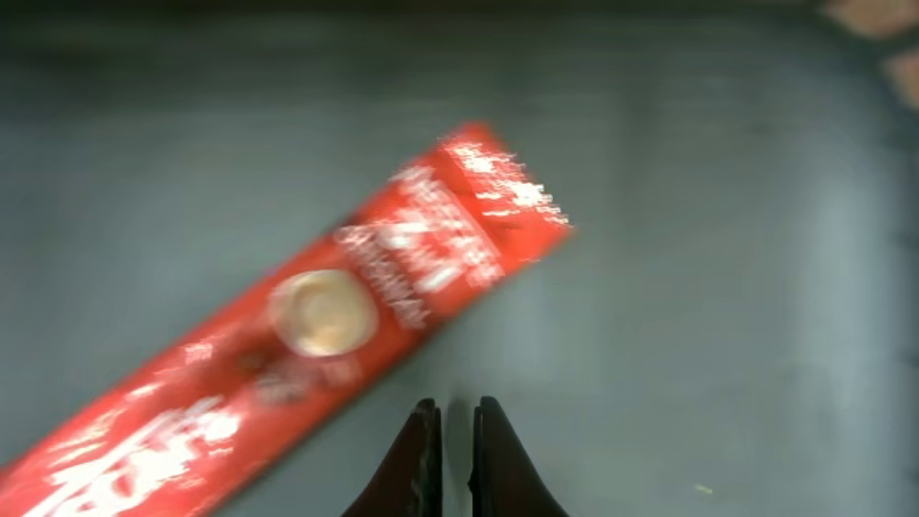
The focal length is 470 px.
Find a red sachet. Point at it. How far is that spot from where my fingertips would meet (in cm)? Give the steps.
Where the fingertips would meet: pixel (456, 424), depth ~ 9.5 cm
Red sachet: pixel (158, 451), depth ~ 8.9 cm
Forward = object depth - fingertip depth = 8.9 - 9.5 = -0.6 cm
Right of the fingertips ~ -5.7 cm
Down from the fingertips ~ 0.3 cm
Total distance = sqrt(forward**2 + right**2 + down**2) = sqrt((-0.6)**2 + (-5.7)**2 + 0.3**2) = 5.7 cm
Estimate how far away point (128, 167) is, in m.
0.093
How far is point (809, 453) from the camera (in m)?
0.138
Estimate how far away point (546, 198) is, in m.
0.113
